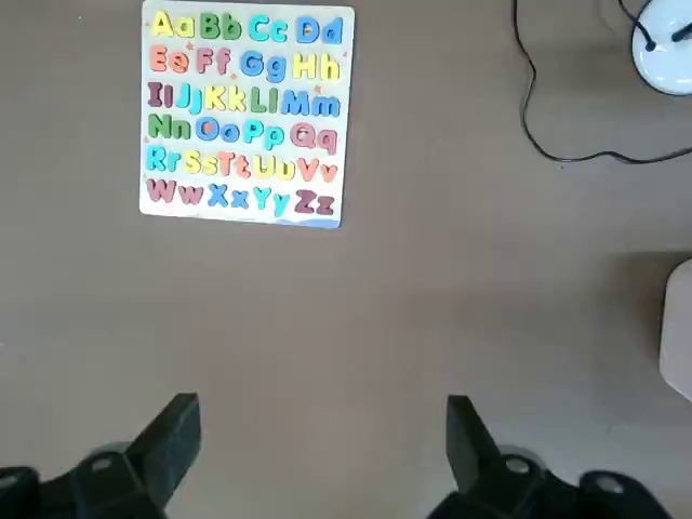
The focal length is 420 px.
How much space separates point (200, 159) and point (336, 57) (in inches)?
9.48

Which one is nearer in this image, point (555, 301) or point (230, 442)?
point (555, 301)

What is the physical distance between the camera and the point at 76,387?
67.8 centimetres

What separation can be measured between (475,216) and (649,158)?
0.804 ft

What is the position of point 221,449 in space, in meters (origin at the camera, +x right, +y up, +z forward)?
(-0.206, -0.298, 0.677)

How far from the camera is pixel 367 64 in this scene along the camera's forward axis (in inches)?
22.60

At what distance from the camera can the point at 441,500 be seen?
2.174 feet

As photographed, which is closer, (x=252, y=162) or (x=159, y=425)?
(x=159, y=425)

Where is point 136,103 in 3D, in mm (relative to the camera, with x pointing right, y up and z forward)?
(-306, 236, 604)

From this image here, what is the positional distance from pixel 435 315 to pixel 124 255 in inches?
18.86

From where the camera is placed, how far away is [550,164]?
1.895 ft

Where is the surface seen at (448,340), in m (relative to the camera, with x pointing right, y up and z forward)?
(0.149, -0.111, 0.624)

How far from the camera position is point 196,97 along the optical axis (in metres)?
0.59

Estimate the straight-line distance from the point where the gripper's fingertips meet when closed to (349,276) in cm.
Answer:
46.5

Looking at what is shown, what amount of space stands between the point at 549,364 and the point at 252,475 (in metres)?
0.50

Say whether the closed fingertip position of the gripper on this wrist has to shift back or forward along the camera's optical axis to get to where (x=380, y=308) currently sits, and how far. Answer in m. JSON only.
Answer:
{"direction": "forward", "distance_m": 0.468}

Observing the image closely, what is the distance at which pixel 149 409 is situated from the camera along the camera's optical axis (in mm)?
675

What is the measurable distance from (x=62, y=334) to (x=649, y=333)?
0.90 metres

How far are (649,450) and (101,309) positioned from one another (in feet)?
2.85

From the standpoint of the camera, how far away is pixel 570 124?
56.8cm

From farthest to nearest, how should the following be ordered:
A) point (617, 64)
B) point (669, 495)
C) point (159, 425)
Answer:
1. point (669, 495)
2. point (617, 64)
3. point (159, 425)

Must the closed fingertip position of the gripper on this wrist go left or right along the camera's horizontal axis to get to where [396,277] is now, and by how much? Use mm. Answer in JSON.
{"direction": "right", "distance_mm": 79}

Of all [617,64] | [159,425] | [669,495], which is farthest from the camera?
[669,495]

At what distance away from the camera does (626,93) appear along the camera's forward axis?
55.8cm

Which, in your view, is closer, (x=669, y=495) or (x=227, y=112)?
(x=227, y=112)

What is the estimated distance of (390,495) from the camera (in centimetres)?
66.8

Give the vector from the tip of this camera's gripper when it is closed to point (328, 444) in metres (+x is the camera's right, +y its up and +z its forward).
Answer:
(-0.023, -0.233, 0.506)
